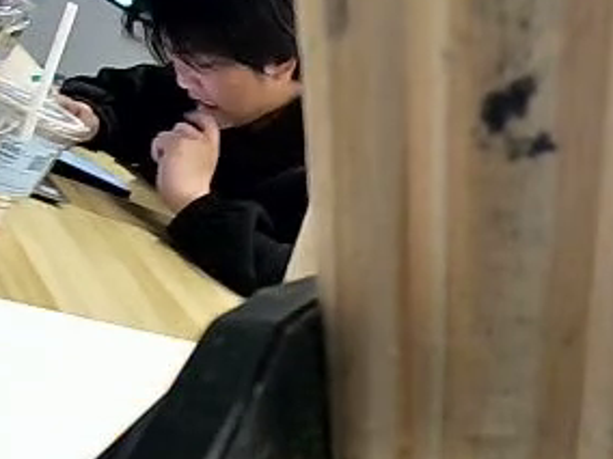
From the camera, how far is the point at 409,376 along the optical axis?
0.080 meters

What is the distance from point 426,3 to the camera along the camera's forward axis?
0.225 feet

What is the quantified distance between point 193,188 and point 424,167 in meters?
0.916

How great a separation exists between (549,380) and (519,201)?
0.022 m

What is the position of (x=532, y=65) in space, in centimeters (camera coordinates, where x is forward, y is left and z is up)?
(6.5, -2.3, 1.7)

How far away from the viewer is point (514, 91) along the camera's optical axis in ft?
0.217

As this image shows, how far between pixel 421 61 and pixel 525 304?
1.18 inches

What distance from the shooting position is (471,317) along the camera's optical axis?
7.4 centimetres

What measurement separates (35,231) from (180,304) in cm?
15.0

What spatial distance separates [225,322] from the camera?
8.1cm

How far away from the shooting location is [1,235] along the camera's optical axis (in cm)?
67.8

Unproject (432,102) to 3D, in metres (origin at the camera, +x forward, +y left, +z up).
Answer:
(0.070, -0.014, 0.014)

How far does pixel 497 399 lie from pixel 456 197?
2.5 cm

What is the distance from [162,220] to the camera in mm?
996

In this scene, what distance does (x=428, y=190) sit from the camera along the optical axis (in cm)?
7.3

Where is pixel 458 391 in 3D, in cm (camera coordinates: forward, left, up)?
(7.7, -1.8, -2.0)

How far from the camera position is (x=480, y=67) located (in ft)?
0.220

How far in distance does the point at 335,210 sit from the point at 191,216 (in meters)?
0.840
